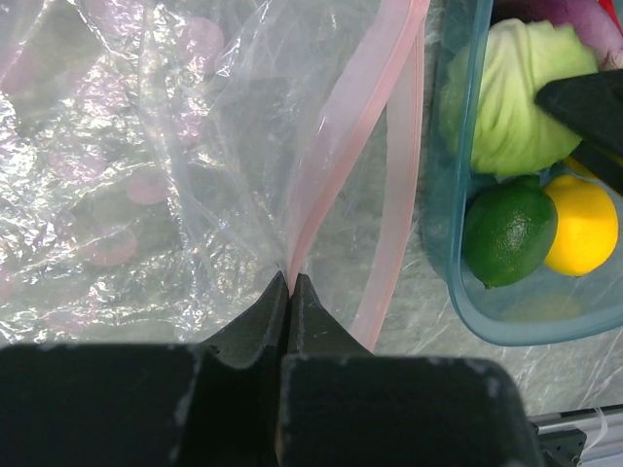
**Question:** What's the length of the vector from point x=502, y=76 to point x=61, y=281 (centimeters)?
**Answer:** 30.1cm.

**Question:** Need depth of point x=61, y=281 from the camera. In centimeters, please.
**Answer:** 23.6cm.

**Question:** Along the viewing direction, how far away is point x=502, y=76 (centimeters)?
**Answer:** 23.1cm.

**Question:** distance camera point x=144, y=297
In centimeters, please.
**Answer:** 25.6cm.

**Question:** Camera distance of point x=156, y=70 (centimeters)?
**Answer:** 22.6cm.

